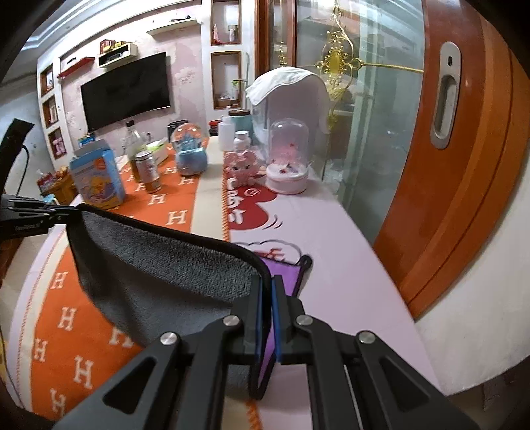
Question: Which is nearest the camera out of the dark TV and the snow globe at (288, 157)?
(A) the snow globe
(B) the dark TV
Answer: A

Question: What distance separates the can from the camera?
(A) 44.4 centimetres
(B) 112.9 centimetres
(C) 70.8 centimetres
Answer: A

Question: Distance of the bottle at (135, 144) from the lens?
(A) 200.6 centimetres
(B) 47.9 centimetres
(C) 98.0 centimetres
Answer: B

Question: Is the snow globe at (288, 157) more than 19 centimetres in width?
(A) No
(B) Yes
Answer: A

